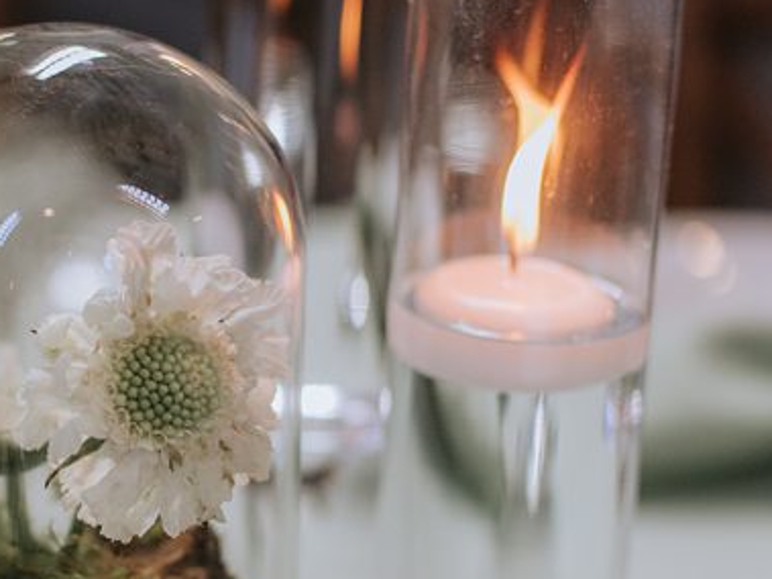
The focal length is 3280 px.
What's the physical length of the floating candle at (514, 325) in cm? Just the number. 6
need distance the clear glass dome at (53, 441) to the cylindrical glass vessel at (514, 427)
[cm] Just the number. 13
